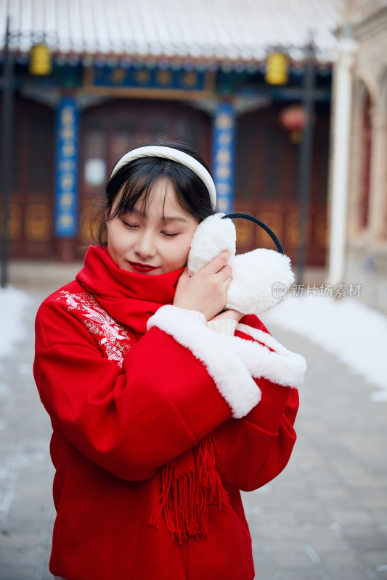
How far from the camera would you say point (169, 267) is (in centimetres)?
145

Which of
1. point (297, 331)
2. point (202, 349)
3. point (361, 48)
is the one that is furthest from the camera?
point (361, 48)

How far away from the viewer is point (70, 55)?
10141mm

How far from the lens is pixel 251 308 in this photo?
1.37 metres

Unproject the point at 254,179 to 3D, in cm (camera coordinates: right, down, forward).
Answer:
(105, -191, 1189)

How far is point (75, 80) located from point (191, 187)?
410 inches

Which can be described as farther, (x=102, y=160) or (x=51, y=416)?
(x=102, y=160)

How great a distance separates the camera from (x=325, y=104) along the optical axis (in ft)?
38.5

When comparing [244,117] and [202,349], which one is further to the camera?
[244,117]

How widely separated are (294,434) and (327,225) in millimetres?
10765

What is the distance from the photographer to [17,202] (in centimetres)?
1166

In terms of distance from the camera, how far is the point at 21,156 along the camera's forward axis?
457 inches

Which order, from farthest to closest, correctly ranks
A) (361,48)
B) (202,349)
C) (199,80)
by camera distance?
(199,80), (361,48), (202,349)

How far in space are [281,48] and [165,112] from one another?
2.52 meters

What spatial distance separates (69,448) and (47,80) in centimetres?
1052

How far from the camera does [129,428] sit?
125 cm

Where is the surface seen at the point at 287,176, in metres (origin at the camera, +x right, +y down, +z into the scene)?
(1.62, -1.96, 11.89)

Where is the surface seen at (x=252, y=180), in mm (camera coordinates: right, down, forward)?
(1018, -1905, 11914)

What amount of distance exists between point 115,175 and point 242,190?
1065cm

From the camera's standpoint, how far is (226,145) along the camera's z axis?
11484 millimetres

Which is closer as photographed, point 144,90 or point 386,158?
point 386,158

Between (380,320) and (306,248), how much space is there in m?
4.05

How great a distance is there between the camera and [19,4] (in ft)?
36.2
